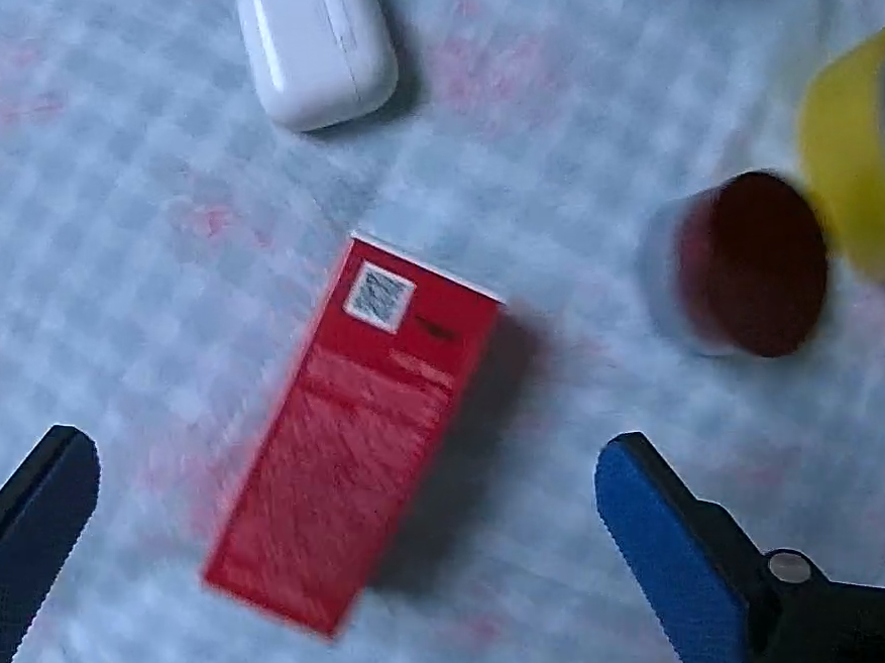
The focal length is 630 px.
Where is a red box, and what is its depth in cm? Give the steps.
Position in the image: (397, 343)
Endpoints: (279, 407), (422, 472)
Apparent size = sqrt((422 - 279)**2 + (472 - 407)**2) = 157 px
Physical size ~ 3.8 cm
Depth = focal length * physical size / apparent size = 630 * 3.8 / 157 = 15.2 cm
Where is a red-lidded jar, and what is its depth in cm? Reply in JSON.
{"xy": [733, 261], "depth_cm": 14.4}
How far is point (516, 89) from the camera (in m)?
0.185
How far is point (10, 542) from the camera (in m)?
0.075
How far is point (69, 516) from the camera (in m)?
0.094
